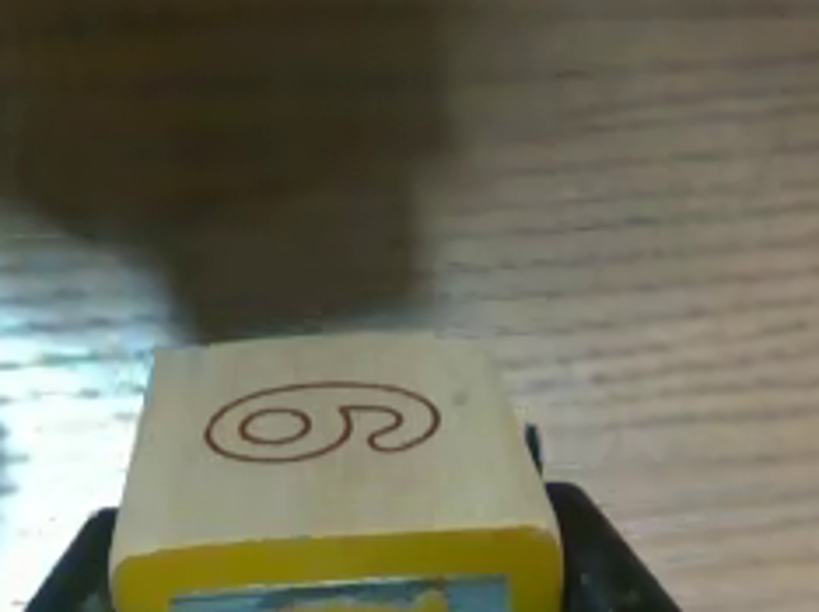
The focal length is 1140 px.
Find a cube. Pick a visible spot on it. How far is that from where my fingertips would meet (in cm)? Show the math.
Where the fingertips would meet: pixel (308, 607), depth ≈ 9.5 cm
Cube: pixel (334, 540), depth ≈ 7.6 cm
Ahead = object depth - fingertip depth = 7.6 - 9.5 = -1.9 cm
Right of the fingertips ≈ 0.2 cm
Down from the fingertips ≈ -1.1 cm
Total distance = √(ahead² + right² + down²) = √((-1.9)² + 0.2² + (-1.1)²) = 2.2 cm
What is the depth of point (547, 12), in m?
0.123
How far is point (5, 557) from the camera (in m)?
0.129
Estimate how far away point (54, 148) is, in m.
0.118
